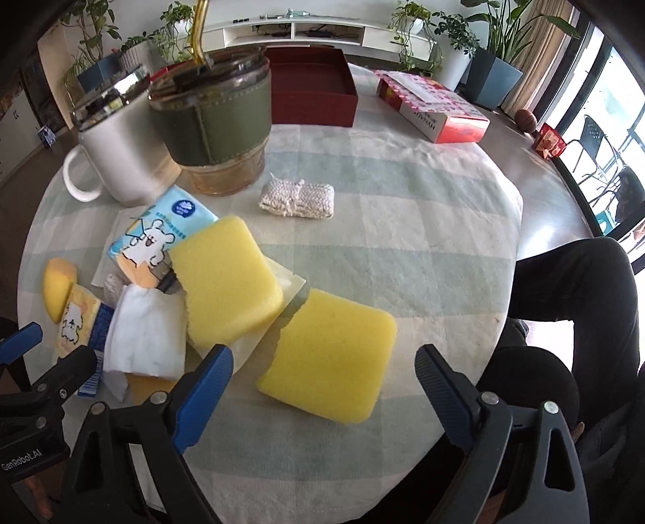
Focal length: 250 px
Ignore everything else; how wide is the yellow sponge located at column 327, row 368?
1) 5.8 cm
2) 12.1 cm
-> 1
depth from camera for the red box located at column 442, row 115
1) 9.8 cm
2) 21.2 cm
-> 2
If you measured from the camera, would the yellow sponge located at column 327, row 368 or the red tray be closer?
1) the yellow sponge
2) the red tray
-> 1
